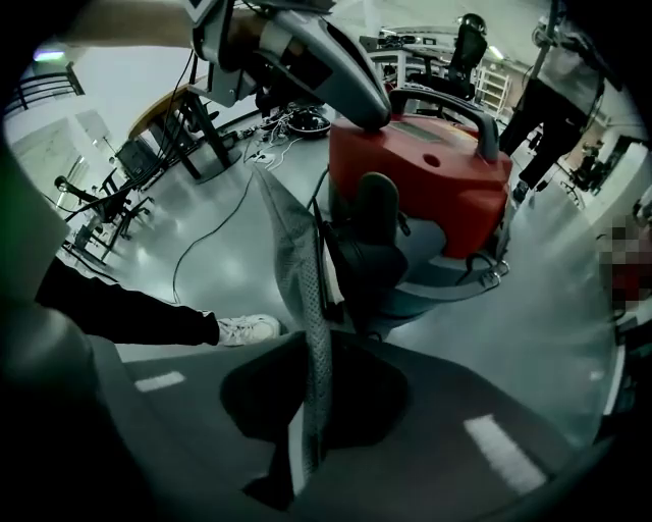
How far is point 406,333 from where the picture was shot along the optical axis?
0.40 meters

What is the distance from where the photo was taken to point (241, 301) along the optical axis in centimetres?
50.5

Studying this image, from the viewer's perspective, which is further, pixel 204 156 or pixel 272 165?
pixel 204 156

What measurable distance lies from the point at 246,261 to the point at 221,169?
1104 mm

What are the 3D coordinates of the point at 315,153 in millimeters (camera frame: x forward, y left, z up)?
(952, 74, 713)

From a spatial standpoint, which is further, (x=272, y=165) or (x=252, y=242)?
(x=272, y=165)

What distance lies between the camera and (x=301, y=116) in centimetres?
97.6

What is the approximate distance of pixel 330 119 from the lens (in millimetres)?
1355

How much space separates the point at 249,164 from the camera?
3.398 feet

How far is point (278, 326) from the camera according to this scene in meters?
0.42

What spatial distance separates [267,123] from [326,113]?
2.517 feet

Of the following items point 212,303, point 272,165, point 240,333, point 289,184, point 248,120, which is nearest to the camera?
point 240,333

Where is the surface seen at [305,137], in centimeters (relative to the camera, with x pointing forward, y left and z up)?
(113.2, 18.0, 103.0)

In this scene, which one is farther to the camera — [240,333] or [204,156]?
[204,156]

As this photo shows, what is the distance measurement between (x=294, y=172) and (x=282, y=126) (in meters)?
0.78

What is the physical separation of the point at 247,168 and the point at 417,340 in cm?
141.0

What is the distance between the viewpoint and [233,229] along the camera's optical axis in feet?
2.25

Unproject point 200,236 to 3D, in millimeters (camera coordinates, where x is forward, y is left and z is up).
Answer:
(710, 698, 110)

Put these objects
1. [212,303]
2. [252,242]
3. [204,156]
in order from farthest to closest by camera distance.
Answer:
1. [204,156]
2. [252,242]
3. [212,303]

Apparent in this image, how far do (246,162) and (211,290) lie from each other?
106.2 centimetres

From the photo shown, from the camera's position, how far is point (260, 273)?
21.70 inches

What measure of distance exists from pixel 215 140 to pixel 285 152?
71.1 cm

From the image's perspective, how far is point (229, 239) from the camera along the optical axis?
26.04 inches
